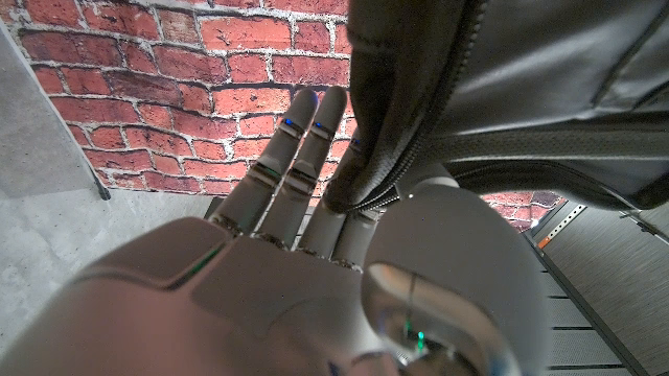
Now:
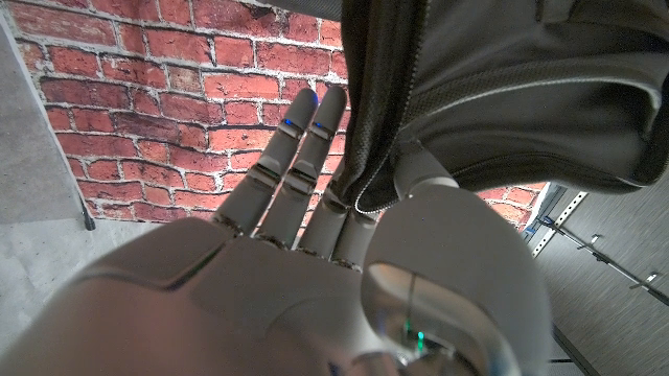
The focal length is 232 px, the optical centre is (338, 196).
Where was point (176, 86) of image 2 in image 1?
[169, 36]
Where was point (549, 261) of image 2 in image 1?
[582, 230]
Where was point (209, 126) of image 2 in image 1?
[212, 86]
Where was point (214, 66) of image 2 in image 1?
[211, 7]
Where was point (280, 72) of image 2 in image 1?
[292, 13]
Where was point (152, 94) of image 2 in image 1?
[144, 47]
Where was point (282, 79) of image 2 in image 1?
[295, 23]
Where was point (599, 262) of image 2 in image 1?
[644, 233]
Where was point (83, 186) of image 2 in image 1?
[89, 155]
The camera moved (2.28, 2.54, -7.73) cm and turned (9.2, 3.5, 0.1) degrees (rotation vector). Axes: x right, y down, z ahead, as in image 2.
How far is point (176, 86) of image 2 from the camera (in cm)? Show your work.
Match in image 1: (169, 36)
Lens distortion: small, but non-square pixels can throw off triangulation
Depth ≈ 61.0 cm
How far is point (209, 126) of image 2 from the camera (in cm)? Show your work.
Match in image 1: (212, 86)
Lens distortion: small, but non-square pixels can throw off triangulation
Depth ≈ 64.8 cm
